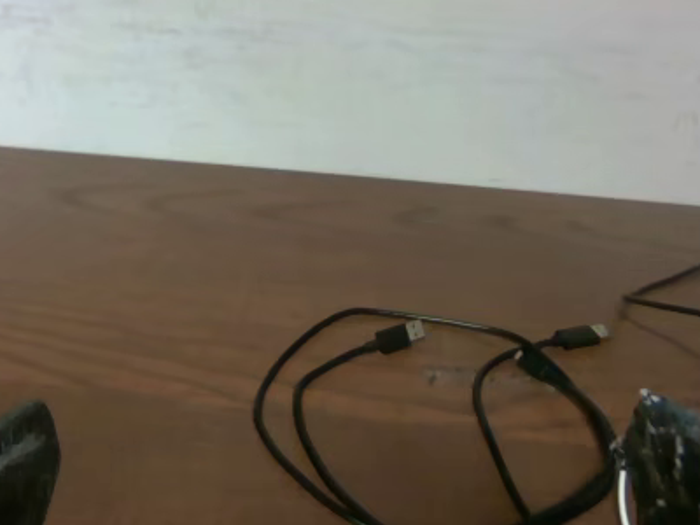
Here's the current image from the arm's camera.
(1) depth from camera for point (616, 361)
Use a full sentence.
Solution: From the lens, point (616, 361) is about 0.388 m away.
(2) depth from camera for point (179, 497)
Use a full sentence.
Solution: From the lens, point (179, 497) is about 0.278 m away.
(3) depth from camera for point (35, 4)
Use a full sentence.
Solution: From the lens, point (35, 4) is about 0.549 m away.
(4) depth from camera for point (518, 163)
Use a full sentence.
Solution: From the lens, point (518, 163) is about 0.601 m away.
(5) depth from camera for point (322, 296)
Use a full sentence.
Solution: From the lens, point (322, 296) is about 0.429 m away.
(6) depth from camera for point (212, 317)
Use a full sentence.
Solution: From the lens, point (212, 317) is about 0.399 m away.
